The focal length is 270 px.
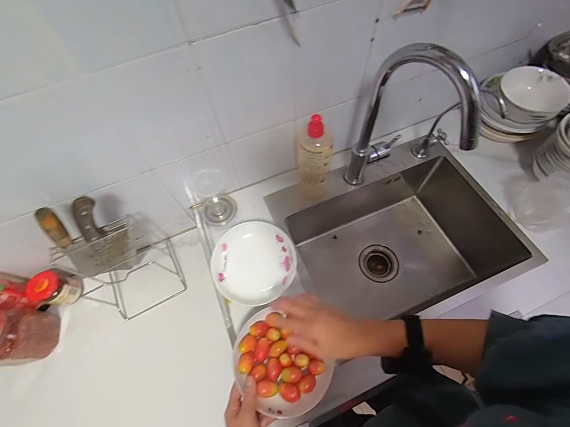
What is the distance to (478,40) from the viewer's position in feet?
2.344

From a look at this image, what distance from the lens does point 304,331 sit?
422 mm

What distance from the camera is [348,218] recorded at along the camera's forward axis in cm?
100.2

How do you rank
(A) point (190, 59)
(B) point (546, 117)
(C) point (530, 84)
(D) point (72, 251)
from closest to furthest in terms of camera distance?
(A) point (190, 59)
(D) point (72, 251)
(B) point (546, 117)
(C) point (530, 84)

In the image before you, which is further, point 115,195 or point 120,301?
point 120,301

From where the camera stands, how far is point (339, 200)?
3.236 feet

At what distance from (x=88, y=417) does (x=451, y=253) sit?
3.420ft

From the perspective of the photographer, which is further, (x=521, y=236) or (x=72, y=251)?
(x=521, y=236)

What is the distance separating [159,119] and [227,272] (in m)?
0.323

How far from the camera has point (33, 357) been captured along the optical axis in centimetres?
59.0

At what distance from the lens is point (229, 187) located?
27.36 inches

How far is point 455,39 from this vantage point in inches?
29.94

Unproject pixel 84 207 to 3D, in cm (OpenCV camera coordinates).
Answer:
(-33.0, -0.9, 45.2)

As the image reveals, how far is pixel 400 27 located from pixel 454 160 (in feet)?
1.303

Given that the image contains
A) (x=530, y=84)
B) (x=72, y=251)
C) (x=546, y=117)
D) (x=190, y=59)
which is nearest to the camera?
(x=190, y=59)

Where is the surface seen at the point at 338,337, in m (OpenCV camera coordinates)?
(0.080, 0.185, 0.408)

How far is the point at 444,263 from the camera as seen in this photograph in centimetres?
83.4

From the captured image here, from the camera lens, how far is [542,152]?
26.00 inches

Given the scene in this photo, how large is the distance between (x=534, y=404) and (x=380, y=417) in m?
0.208

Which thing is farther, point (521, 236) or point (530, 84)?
point (530, 84)

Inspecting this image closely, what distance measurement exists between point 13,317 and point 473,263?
3.648 ft

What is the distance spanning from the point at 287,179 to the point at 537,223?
56.5 centimetres

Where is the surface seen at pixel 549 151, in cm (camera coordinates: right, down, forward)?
(62.0, -14.5, 64.4)
